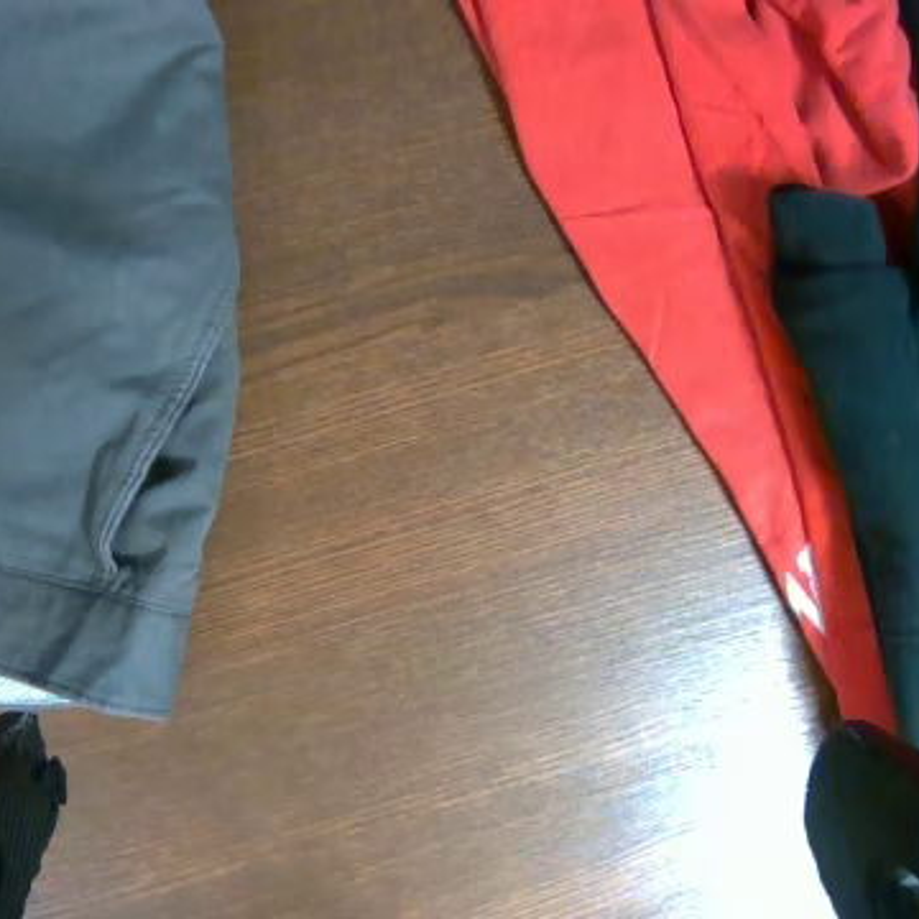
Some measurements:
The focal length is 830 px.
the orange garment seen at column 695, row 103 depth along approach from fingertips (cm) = 27
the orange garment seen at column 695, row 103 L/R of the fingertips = right
